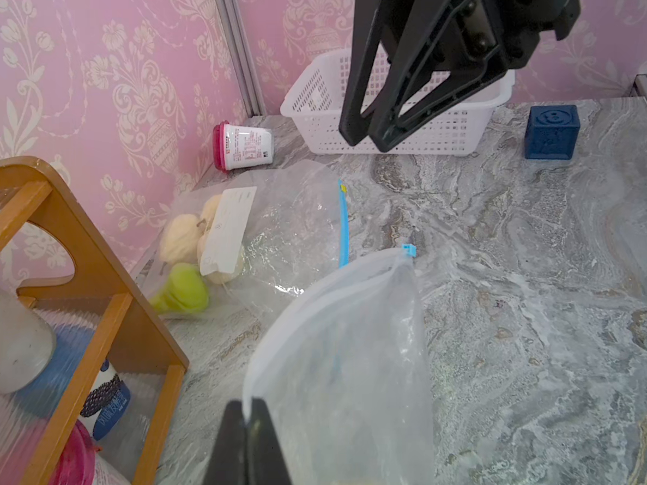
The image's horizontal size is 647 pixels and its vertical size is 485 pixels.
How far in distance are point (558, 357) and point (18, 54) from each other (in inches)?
26.99

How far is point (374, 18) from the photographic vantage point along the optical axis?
0.193 metres

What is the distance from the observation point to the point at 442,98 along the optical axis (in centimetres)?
20.4

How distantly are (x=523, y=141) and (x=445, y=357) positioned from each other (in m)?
0.385

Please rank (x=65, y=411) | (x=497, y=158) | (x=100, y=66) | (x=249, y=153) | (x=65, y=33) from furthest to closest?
1. (x=249, y=153)
2. (x=497, y=158)
3. (x=100, y=66)
4. (x=65, y=33)
5. (x=65, y=411)

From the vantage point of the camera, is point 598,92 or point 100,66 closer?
point 100,66

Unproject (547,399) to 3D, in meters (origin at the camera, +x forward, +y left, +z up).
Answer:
(0.400, -0.197, -0.132)

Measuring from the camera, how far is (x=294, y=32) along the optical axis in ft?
2.584

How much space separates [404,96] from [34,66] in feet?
1.606

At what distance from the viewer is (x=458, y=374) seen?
42.2cm

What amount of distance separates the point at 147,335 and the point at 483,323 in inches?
14.62

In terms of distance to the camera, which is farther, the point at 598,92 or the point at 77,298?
the point at 598,92

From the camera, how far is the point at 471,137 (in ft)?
1.992

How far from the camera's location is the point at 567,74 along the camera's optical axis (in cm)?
73.5

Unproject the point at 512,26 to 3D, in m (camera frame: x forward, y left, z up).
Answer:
(0.200, -0.092, 0.102)

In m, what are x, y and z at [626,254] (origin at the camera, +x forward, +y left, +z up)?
(0.489, -0.325, -0.009)

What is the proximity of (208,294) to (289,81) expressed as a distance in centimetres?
58.4

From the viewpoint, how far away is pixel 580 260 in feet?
1.617

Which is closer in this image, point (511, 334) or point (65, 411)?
point (65, 411)

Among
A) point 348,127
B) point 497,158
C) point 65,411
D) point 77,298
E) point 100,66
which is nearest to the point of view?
point 348,127

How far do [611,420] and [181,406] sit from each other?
0.412 meters

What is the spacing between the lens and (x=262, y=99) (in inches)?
36.22

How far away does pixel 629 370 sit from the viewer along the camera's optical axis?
410 mm
